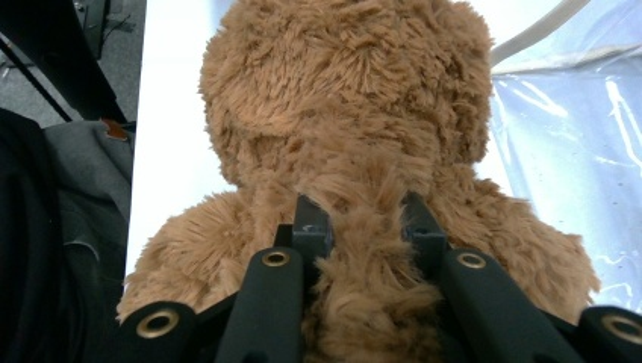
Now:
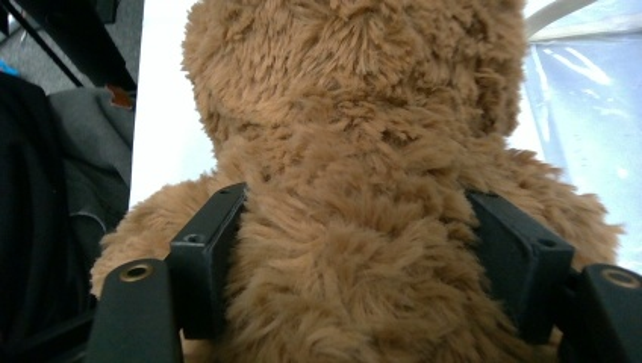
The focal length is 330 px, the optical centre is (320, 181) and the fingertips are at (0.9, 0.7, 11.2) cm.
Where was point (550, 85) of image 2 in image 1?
[507, 112]
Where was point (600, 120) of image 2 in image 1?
[551, 141]
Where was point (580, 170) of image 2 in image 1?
[538, 184]
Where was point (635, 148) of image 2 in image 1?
[583, 164]
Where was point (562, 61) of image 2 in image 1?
[514, 91]
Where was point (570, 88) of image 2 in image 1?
[524, 114]
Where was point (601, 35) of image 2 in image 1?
[545, 70]
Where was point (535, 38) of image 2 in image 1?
[493, 72]
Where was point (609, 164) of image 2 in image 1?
[561, 179]
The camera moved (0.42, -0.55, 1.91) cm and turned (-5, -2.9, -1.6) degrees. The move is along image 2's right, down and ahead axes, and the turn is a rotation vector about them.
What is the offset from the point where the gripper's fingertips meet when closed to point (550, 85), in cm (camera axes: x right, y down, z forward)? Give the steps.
In image 1: (507, 112)
Lens distortion: small, but the parallax is too slight for a reliable depth
Depth ≈ 20.6 cm
Right of the camera ≈ 14.5 cm
Down from the camera ≈ -6.1 cm
From the fingertips = (right, down, depth) - fingertips = (14.5, -6.1, 20.6) - (0.9, 0.7, 11.2) = (13.6, -6.8, 9.4) cm
Between the fingers? no
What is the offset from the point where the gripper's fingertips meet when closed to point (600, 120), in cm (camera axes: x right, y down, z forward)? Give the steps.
In image 1: (551, 141)
Lens distortion: small
With the camera's turn undone = (551, 141) rotated by (5, 2.9, 1.6) degrees = (582, 116)
Disparity in x = 582 - 600 = -18 px
Pixels from centre = 582 - 320 = 262 px
Depth = (focal length × move right - pixels from centre × move ahead) / disparity = (330 × 0.42 - 262 × 1.91) / (-18) = (138.6 - 500.42) / (-18) = -361.82 / (-18) = 20.1 cm
Right of the camera ≈ 17.2 cm
Down from the camera ≈ -3.8 cm
From the fingertips = (right, down, depth) - fingertips = (17.2, -3.8, 20.1) - (0.9, 0.7, 11.2) = (16.3, -4.5, 8.9) cm
Between the fingers? no
